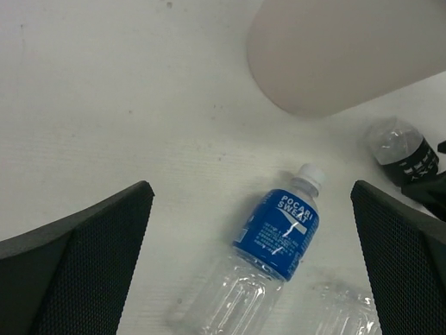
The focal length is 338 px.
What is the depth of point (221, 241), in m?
0.34
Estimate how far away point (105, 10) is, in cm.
34.1
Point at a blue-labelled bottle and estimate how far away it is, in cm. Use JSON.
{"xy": [276, 230], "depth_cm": 30.5}
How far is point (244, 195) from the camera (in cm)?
36.0
